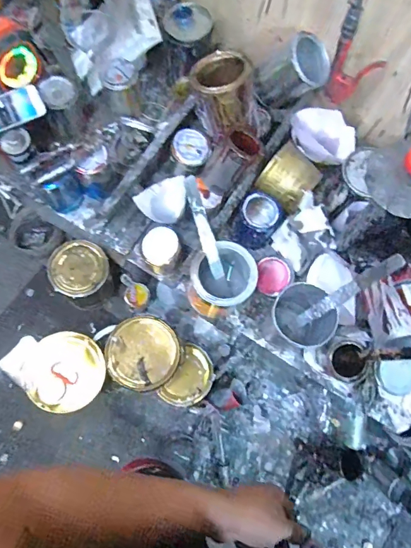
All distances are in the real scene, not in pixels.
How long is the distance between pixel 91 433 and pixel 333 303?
2.958 feet

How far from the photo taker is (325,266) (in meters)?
0.768

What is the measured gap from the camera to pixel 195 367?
1.107m

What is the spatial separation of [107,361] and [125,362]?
0.039 metres

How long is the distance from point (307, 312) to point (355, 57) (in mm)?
485

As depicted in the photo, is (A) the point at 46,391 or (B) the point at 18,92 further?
(A) the point at 46,391

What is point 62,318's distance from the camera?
1363mm

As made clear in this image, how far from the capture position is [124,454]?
123.2cm

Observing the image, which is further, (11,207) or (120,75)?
(11,207)

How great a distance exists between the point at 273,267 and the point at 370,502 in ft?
2.952

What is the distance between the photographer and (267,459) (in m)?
1.259

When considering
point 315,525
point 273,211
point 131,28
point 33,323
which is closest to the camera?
point 273,211

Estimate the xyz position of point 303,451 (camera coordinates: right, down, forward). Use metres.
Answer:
(0.290, 0.521, 1.232)

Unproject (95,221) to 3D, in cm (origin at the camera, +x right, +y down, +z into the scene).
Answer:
(-22.2, -10.6, 84.1)

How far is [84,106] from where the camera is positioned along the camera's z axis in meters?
0.871

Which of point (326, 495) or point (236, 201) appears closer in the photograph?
point (236, 201)

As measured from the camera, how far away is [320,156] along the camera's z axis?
0.814 m

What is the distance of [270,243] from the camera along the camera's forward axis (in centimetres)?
81.3

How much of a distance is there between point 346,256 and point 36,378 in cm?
68.9

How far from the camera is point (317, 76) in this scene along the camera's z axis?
0.801 m

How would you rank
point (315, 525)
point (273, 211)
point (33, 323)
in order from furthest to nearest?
point (33, 323) > point (315, 525) > point (273, 211)

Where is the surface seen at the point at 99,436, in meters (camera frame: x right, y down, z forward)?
(-0.314, 0.483, 1.242)

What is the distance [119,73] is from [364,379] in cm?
74.0
